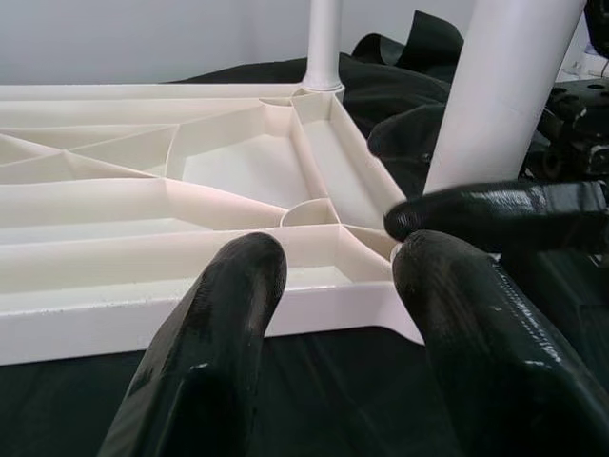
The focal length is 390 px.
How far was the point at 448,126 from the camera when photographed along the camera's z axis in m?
0.158

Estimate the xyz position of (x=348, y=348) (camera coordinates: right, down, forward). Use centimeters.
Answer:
(1.9, 5.9, 19.3)

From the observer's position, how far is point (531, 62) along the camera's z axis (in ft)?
0.439

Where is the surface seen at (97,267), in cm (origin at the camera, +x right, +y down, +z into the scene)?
(-10.4, 1.9, 19.2)

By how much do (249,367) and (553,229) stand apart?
11.4 centimetres

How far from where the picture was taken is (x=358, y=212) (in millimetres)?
249

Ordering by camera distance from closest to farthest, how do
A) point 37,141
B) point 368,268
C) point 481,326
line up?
point 481,326, point 368,268, point 37,141

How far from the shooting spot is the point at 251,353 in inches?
2.71

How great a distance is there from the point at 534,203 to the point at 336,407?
115 mm

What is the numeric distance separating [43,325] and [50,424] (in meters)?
0.040

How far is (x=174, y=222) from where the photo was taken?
0.237 meters

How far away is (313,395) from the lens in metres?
0.177

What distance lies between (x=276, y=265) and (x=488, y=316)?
0.156 feet

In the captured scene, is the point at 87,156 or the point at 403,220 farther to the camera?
the point at 87,156

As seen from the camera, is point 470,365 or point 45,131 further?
point 45,131

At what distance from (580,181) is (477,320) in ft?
0.324

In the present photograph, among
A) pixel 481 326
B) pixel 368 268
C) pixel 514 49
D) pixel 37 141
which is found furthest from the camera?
pixel 37 141

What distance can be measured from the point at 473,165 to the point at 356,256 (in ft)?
0.241

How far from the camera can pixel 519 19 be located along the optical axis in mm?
130

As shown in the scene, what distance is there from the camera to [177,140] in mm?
302

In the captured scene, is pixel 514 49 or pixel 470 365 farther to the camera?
pixel 514 49

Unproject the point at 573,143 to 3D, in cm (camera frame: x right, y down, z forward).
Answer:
(9.3, -3.0, 13.9)

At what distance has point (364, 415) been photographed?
16.8 centimetres
